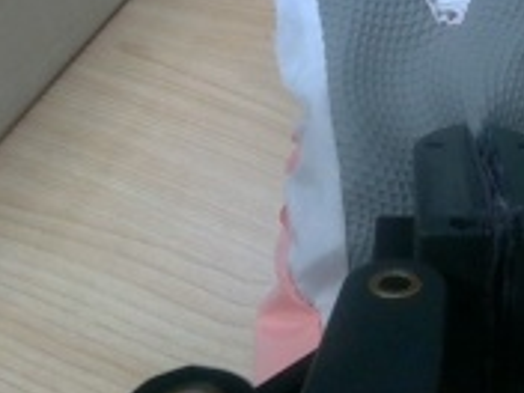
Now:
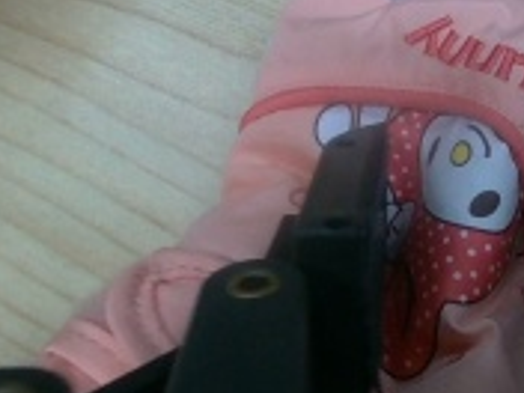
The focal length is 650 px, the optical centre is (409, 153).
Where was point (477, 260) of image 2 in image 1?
out of view
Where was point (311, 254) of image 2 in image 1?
on the gripper
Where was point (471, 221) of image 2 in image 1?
out of view
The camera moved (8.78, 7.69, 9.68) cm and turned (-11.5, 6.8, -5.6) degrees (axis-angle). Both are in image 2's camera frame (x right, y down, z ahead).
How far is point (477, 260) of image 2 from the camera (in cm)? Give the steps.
Same point in image 1: out of view, so can't triangulate
Depth ≈ 9.5 cm
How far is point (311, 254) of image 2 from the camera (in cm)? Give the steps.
Same point in image 1: it moves with the camera, so can't triangulate
Depth ≈ 7.0 cm
